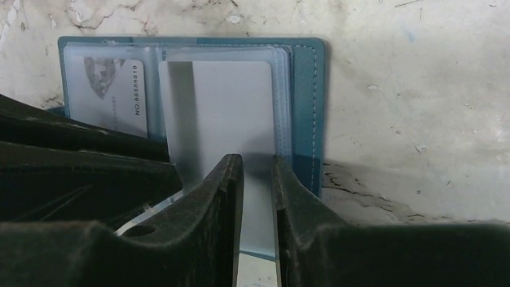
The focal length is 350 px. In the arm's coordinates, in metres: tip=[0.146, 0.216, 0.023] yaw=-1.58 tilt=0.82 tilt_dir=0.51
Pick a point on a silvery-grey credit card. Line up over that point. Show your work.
Silvery-grey credit card: pixel (107, 104)
Where the gripper would land: (262, 160)
Gap right in the picture ~ -0.093 m
Gap up in the picture ~ 0.019 m
Picture right, in the arm's axes = (cos(yaw), sin(yaw)) = (cos(-1.58), sin(-1.58)) = (-0.009, -1.000)
Picture up, in the arm's axes = (-sin(yaw), cos(yaw)) = (1.000, -0.009)
Move = gap right * picture right + gap up * picture up = -0.093 * (-0.009, -1.000) + 0.019 * (1.000, -0.009) = (0.020, 0.093) m
Target = tip + move = (0.146, 0.216) + (0.020, 0.093) = (0.166, 0.309) m
Length of the move = sqrt(0.020**2 + 0.093**2) = 0.095 m
Lined up before moving (within 0.02 m)? 0.095 >= 0.02, so no
